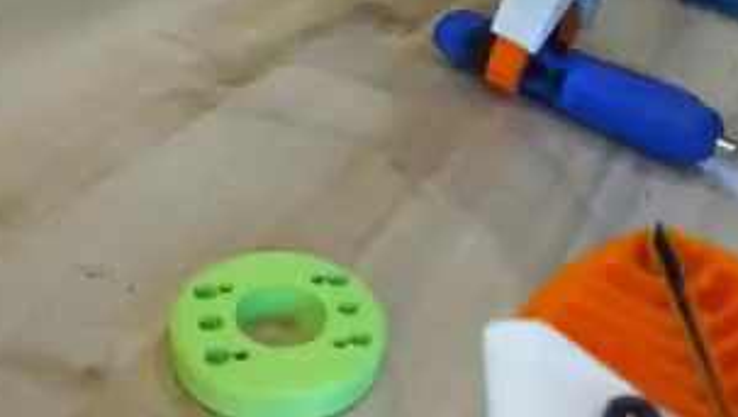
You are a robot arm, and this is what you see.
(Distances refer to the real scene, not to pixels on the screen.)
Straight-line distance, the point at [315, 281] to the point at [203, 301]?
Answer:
About 4.9 cm
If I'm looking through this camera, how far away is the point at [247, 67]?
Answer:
About 57.3 cm
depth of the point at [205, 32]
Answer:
About 60.3 cm
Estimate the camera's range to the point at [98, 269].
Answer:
About 40.9 cm
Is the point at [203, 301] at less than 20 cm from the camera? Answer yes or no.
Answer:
No
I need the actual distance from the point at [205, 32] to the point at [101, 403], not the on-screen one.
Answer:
About 31.7 cm
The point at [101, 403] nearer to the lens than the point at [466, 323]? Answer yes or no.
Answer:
Yes
